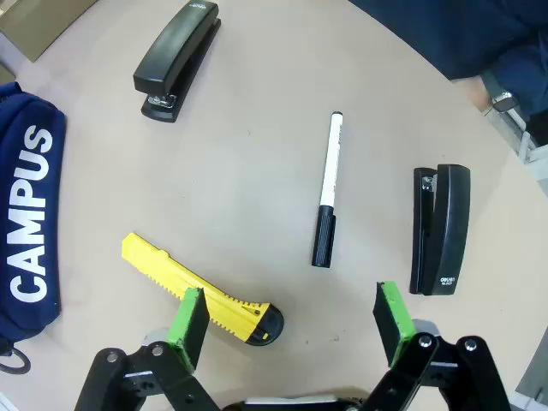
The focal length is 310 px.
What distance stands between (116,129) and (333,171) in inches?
7.74

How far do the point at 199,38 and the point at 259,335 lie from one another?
0.25 meters

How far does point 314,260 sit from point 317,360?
0.290 feet

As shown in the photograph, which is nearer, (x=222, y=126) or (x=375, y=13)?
(x=222, y=126)

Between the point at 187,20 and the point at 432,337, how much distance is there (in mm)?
278

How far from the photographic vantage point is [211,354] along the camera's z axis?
0.767ft

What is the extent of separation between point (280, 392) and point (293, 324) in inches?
2.52

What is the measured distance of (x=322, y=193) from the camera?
0.839 feet

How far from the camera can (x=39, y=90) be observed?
24.1cm

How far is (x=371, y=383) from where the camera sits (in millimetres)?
245

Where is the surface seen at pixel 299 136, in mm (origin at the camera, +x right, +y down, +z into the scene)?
(22, -66, 265)

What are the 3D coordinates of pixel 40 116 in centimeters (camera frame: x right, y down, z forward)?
(-20.3, -8.3, 20.5)

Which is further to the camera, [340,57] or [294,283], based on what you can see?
[340,57]

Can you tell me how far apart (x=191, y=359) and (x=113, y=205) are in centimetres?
17.6

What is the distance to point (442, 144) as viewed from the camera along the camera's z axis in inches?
11.20

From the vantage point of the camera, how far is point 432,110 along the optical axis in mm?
289

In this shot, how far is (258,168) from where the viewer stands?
0.844 ft

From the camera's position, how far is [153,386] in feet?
0.31

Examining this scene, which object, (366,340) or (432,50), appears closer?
(366,340)

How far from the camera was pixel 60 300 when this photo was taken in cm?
22.2

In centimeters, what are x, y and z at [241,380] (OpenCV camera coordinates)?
(-2.8, 14.3, 23.4)
